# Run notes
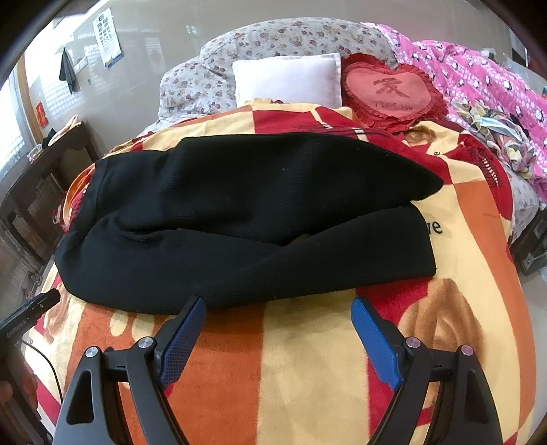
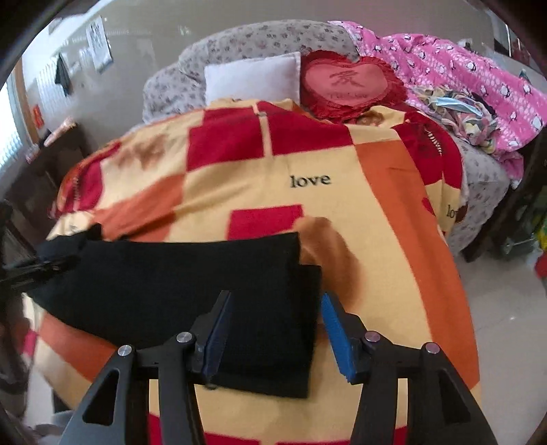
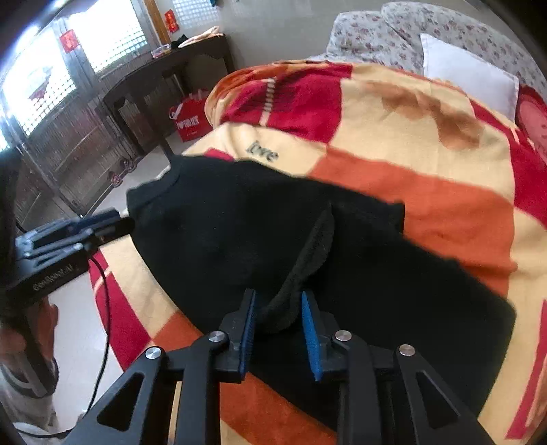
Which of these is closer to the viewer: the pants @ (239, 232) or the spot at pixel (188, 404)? spot at pixel (188, 404)
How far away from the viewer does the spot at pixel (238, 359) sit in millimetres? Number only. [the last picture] 68
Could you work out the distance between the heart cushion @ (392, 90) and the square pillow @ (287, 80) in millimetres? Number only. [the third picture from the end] 373
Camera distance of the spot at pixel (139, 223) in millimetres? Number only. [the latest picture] 200
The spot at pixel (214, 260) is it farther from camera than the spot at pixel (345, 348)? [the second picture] yep
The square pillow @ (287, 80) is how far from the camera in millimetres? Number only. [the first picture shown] 557
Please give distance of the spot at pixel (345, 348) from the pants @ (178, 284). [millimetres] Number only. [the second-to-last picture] 140
